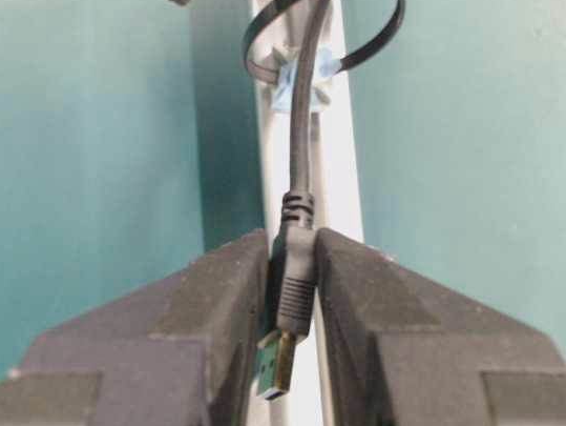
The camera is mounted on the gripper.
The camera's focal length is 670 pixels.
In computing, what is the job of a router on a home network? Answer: It directs data between the devices on the home network and the internet.
hey which is further back, the black plug at (292, 270) or pixel (435, 410) Answer: the black plug at (292, 270)
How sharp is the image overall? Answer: Somewhat soft and blurry
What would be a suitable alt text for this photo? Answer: A robot gripper holds the end of a dark cable in front of a pale rail and a teal surface.
Compare pixel (373, 300) with pixel (514, 32): which one is closer to the camera? Answer: pixel (373, 300)
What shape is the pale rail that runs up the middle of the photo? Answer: Long, straight and narrow
